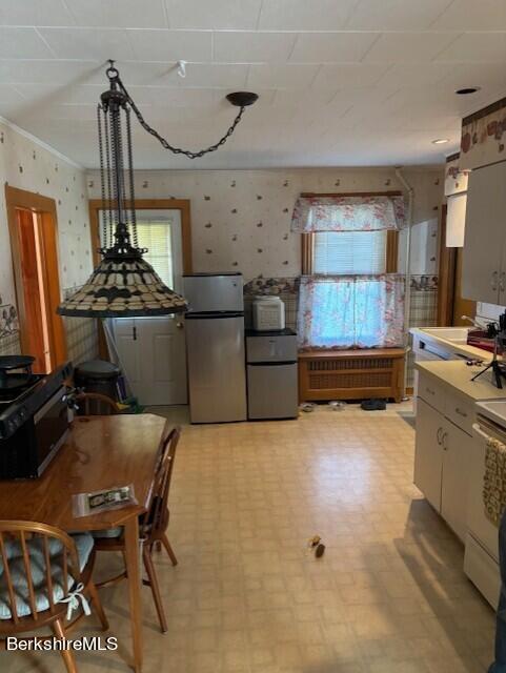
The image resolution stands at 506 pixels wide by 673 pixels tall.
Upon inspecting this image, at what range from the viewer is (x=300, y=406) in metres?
4.73

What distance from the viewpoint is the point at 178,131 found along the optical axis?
3.14m

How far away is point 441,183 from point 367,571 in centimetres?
389

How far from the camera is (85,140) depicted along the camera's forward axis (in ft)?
11.0

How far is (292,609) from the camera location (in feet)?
6.89

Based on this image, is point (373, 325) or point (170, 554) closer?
point (170, 554)

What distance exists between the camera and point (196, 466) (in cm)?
353

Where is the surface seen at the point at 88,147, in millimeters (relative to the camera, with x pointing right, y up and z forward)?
(-1258, 1447, 3605)

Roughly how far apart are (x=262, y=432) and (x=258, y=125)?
2.49 metres

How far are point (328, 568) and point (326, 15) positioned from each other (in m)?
2.41

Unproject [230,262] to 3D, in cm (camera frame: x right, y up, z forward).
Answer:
(-23, 76, 484)

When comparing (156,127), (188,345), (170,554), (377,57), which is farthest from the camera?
(188,345)

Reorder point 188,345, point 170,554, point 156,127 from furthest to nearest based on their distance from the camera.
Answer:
point 188,345 > point 156,127 > point 170,554

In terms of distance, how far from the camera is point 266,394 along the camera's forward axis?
14.4 ft

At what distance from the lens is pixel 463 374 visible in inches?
102

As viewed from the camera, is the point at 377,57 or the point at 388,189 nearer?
the point at 377,57

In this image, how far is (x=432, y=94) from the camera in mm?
2498

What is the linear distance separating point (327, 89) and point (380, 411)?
121 inches

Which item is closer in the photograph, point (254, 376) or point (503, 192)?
point (503, 192)

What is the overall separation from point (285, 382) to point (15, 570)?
2.99 m

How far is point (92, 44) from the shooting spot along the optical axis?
1848 mm

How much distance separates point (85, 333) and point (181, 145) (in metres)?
1.98

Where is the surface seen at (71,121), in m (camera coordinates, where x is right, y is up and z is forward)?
(-1.11, 1.32, 2.88)
